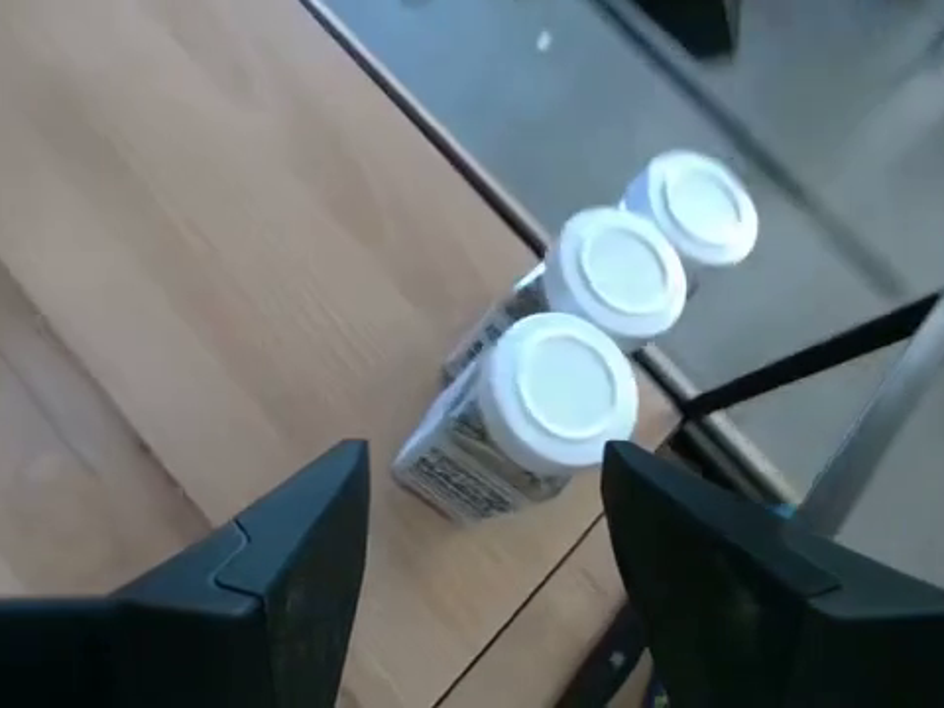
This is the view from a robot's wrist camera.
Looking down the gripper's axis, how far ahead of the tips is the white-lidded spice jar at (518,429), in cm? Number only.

5.6

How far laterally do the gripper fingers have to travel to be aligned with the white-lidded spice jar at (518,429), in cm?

right: 1.3

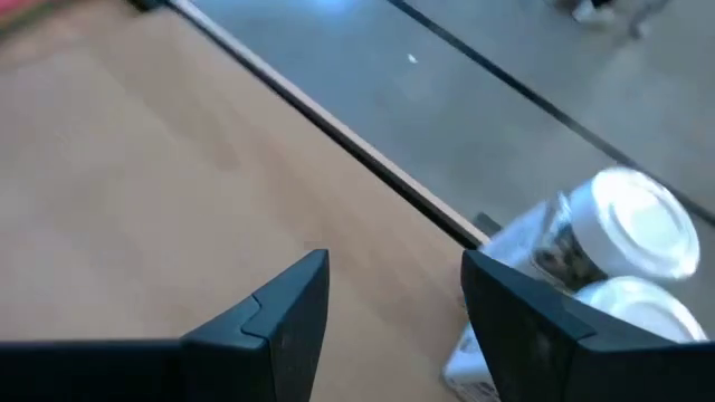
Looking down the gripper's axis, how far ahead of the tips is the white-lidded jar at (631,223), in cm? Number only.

2.4

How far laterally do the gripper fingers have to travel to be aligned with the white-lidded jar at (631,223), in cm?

right: 8.7

